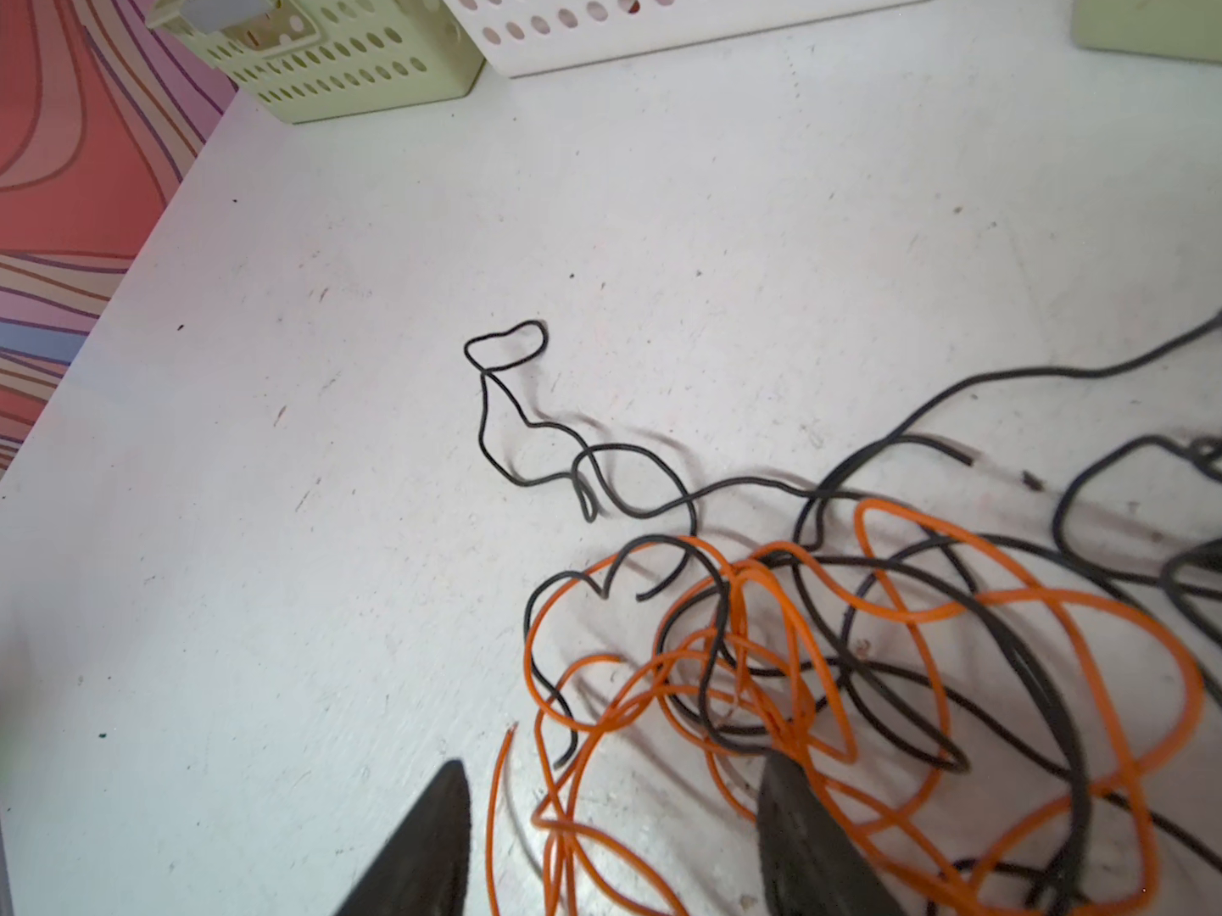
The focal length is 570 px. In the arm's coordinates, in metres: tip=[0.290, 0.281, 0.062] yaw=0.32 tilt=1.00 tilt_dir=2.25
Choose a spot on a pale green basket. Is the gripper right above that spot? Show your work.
Pale green basket: at (327, 36)
Spot straight below the gripper: (698, 776)
Error right in the picture ≈ -0.148 m
Error up in the picture ≈ 0.305 m
Picture right, in the arm's axes = (cos(yaw), sin(yaw)) = (cos(0.32), sin(0.32)) = (0.949, 0.315)
Picture up, in the arm's axes = (-sin(yaw), cos(yaw)) = (-0.315, 0.949)
Move = error right × picture right + error up × picture up = -0.148 × (0.949, 0.315) + 0.305 × (-0.315, 0.949) = (-0.237, 0.243) m
New position = tip + move = (0.290, 0.281) + (-0.237, 0.243) = (0.053, 0.524) m
Distance to move = √((-0.237)² + 0.243²) = 0.339 m
Lined up (within 0.02 m)? 0.339 ≥ 0.02, so no
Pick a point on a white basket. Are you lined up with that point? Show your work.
White basket: at (548, 11)
Spot straight below the gripper: (698, 776)
Error right in the picture ≈ -0.030 m
Error up in the picture ≈ 0.253 m
Picture right, in the arm's axes = (cos(yaw), sin(yaw)) = (cos(0.32), sin(0.32)) = (0.949, 0.315)
Picture up, in the arm's axes = (-sin(yaw), cos(yaw)) = (-0.315, 0.949)
Move = error right × picture right + error up × picture up = -0.030 × (0.949, 0.315) + 0.253 × (-0.315, 0.949) = (-0.108, 0.231) m
New position = tip + move = (0.290, 0.281) + (-0.108, 0.231) = (0.182, 0.512) m
Distance to move = √((-0.108)² + 0.231²) = 0.255 m
Lined up (within 0.02 m)? 0.255 ≥ 0.02, so no
